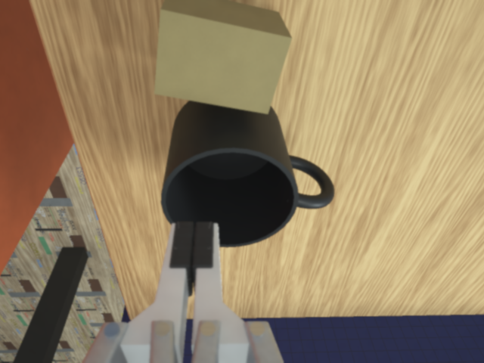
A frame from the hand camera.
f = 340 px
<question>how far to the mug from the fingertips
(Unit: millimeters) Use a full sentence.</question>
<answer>From the end effector fingertips to the mug it is 154 mm.</answer>
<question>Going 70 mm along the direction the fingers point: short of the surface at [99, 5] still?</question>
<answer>yes</answer>
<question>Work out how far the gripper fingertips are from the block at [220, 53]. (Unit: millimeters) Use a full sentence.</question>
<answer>The distance from the fingertips to the block at [220, 53] is 98 mm.</answer>
